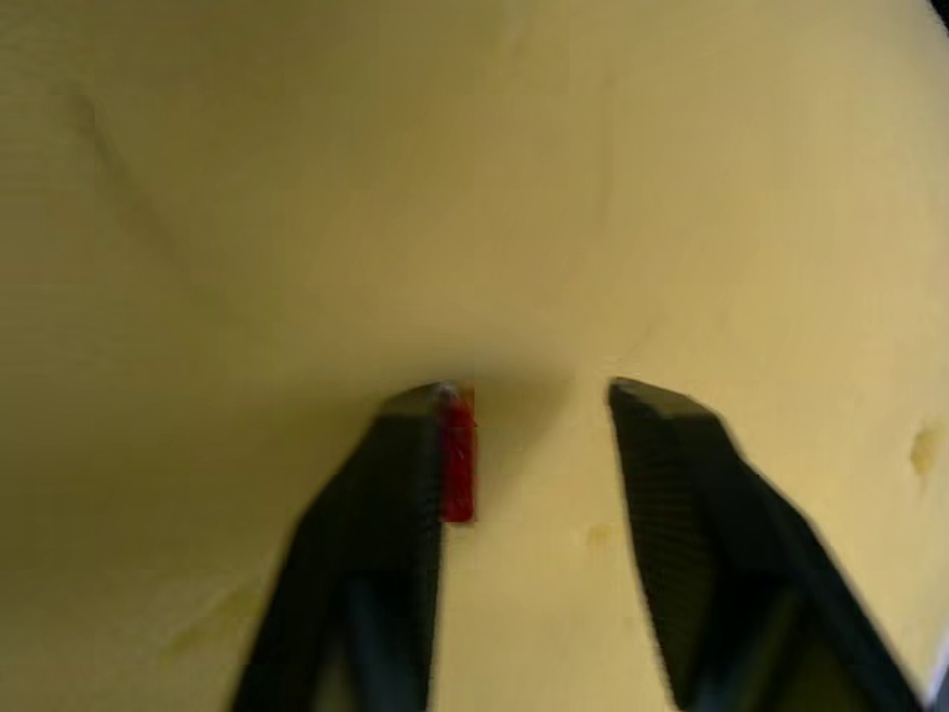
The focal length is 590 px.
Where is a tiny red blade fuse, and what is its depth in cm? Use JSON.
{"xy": [460, 429], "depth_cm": 9.3}
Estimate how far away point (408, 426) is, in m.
0.073
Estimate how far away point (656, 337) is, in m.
0.124
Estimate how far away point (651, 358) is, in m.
0.123
